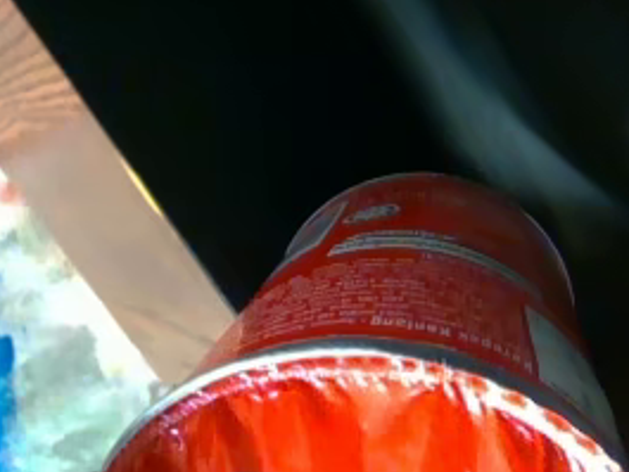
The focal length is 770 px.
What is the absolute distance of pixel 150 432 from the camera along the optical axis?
0.279 feet

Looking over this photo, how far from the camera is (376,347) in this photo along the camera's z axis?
0.081 m

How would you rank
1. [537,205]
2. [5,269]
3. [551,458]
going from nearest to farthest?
[551,458]
[537,205]
[5,269]

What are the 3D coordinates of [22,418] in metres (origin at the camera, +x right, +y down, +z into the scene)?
(-0.398, 0.251, 1.075)

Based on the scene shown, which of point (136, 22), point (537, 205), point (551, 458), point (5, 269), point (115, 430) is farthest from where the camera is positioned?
point (115, 430)

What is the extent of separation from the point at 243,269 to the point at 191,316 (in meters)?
0.412

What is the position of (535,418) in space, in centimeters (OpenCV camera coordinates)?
(2.2, 1.8, 7.6)

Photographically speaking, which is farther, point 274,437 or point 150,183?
point 150,183

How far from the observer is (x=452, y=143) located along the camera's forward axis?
0.663ft

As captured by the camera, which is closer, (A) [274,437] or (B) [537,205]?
(A) [274,437]

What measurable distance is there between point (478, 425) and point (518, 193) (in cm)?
13.5

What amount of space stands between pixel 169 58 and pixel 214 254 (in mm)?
46

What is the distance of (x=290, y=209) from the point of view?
187 mm

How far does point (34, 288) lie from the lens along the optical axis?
1.074 meters

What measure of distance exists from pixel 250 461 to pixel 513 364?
30 mm

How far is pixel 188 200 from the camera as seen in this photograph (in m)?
0.179

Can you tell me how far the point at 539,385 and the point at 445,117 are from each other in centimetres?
12.8

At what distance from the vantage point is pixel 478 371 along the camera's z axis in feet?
0.257

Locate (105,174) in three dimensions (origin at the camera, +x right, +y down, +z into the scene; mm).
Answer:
(-135, -40, 510)

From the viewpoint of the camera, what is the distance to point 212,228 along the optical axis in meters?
0.181

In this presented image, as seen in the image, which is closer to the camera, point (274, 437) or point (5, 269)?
point (274, 437)

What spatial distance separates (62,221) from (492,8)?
61.6 cm

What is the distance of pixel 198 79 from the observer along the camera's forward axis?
18.1 centimetres
